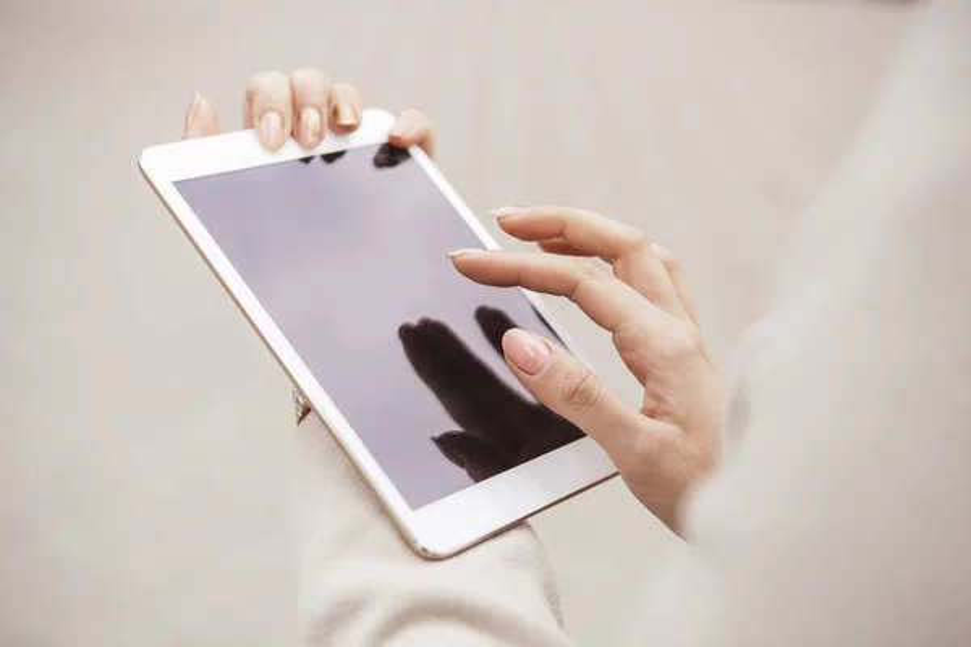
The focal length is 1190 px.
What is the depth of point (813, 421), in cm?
25.9
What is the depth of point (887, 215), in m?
0.259
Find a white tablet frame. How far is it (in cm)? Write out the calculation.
Location: (437, 515)
Edges: (195, 139), (518, 521)
Size in pixels = √((518 - 195)² + (521 - 139)²) = 500 px
Actual size ≈ 18.0 cm
Depth = focal length × actual size / size in pixels = 1190 × 18.0 / 500 = 42.8 cm
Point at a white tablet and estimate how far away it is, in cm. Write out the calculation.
Location: (381, 324)
Edges: (228, 136), (536, 511)
Size in pixels = √((536 - 228)² + (511 - 136)²) = 485 px
Actual size ≈ 18.3 cm
Depth = focal length × actual size / size in pixels = 1190 × 18.3 / 485 = 44.9 cm
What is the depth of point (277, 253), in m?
0.448
